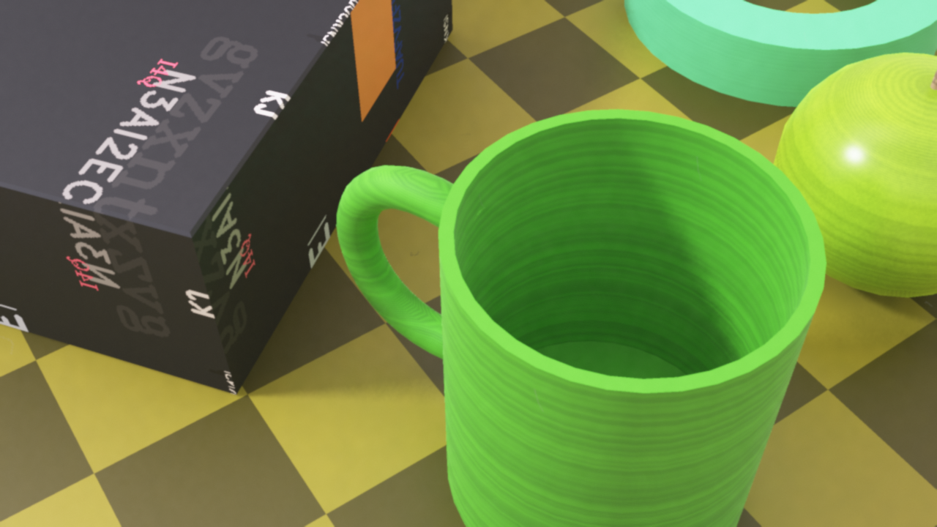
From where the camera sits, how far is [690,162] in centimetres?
24.3

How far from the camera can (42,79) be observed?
0.928ft

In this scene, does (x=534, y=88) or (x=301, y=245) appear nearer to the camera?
(x=301, y=245)

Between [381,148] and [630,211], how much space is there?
0.118m

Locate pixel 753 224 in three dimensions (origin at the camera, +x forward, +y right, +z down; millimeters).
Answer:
(240, 62, -9)

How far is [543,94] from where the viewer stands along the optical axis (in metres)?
0.375

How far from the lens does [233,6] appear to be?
30.3 centimetres

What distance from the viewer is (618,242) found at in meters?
0.269

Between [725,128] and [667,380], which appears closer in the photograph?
[667,380]

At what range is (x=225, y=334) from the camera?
0.906 ft

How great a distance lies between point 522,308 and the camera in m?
0.281

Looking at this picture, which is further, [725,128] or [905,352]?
[725,128]

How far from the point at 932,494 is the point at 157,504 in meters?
0.192

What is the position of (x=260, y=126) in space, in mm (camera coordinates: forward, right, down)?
(270, -51, -34)

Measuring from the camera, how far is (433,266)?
0.323 m

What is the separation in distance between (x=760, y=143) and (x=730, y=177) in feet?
0.416

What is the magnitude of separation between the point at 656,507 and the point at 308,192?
0.136m

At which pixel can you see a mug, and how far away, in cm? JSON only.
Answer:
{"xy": [607, 294], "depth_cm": 28.4}
